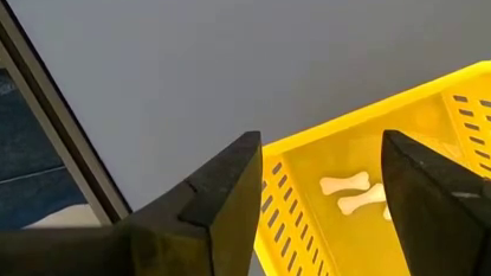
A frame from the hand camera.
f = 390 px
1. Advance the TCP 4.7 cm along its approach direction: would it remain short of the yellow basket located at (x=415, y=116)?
Yes.
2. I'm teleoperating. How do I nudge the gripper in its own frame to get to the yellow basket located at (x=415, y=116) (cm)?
right 5.2, down 2.8, forward 8.1
